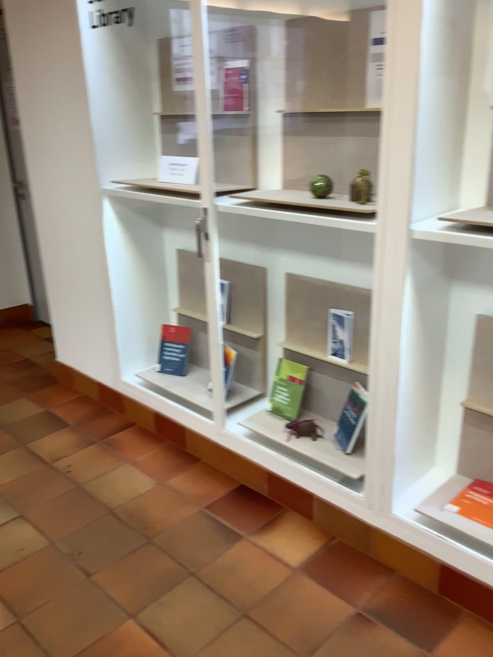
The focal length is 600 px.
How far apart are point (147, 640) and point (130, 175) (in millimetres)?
2026

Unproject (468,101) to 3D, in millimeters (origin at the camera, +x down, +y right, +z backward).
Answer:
(-664, 649, -1765)

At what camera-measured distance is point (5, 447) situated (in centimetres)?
285

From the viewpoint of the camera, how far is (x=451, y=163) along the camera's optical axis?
5.86 ft

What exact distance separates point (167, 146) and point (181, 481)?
1.50m

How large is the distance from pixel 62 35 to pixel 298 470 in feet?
6.94

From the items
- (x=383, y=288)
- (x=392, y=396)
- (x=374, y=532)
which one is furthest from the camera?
(x=374, y=532)

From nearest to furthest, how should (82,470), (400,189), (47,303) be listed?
1. (400,189)
2. (82,470)
3. (47,303)

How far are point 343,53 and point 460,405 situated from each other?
49.9 inches

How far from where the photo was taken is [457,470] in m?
2.15

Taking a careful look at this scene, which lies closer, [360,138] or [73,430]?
[360,138]

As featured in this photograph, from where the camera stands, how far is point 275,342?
267 cm

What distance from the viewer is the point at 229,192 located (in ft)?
7.78

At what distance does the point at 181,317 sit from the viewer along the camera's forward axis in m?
3.14

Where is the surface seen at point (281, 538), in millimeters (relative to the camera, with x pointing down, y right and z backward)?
(765, 126, -2201)

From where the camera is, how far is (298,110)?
7.20ft

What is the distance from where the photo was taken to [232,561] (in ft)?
6.89

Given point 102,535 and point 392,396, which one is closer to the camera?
point 392,396

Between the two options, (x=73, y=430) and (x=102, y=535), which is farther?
(x=73, y=430)

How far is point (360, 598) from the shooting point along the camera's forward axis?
192cm

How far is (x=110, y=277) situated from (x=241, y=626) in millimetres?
1709

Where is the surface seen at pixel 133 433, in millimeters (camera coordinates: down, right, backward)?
(508, -547, -2917)

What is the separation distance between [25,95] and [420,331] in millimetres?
2206
